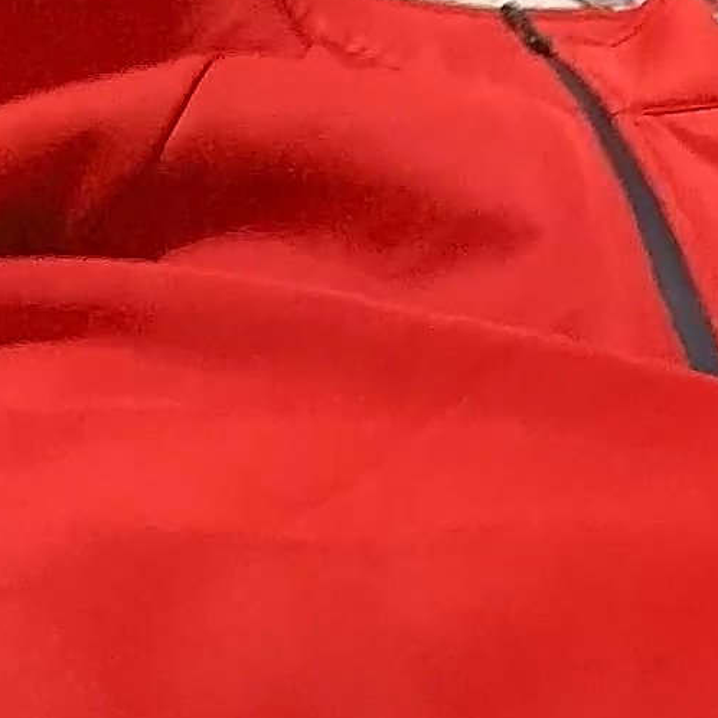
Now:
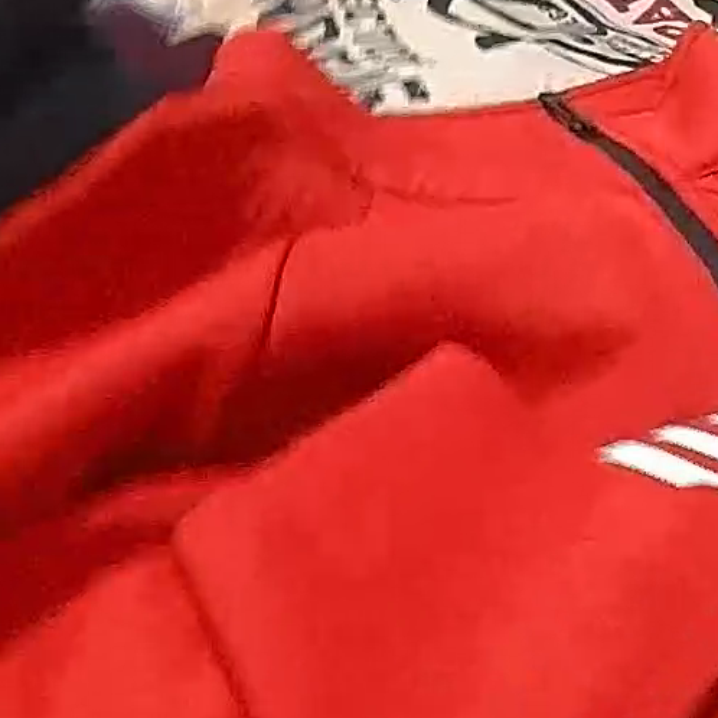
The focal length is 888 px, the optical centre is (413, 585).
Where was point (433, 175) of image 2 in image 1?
[376, 40]
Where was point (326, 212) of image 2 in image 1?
[260, 44]
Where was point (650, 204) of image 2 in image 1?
[586, 123]
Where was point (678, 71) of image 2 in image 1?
[647, 17]
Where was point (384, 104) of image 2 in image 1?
out of view
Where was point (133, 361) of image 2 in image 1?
[28, 136]
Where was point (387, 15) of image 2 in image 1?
out of view
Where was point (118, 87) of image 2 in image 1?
out of view
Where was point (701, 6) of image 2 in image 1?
out of view
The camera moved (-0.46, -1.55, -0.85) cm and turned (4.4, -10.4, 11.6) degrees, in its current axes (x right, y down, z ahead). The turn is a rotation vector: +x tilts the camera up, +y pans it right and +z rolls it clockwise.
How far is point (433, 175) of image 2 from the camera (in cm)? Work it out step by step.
Same point in image 1: (376, 40)
Lens distortion: too large to triangulate
Depth by eye ≈ 22.8 cm
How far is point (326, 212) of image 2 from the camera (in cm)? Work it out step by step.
Same point in image 1: (260, 44)
Lens distortion: too large to triangulate
Depth by eye ≈ 20.1 cm
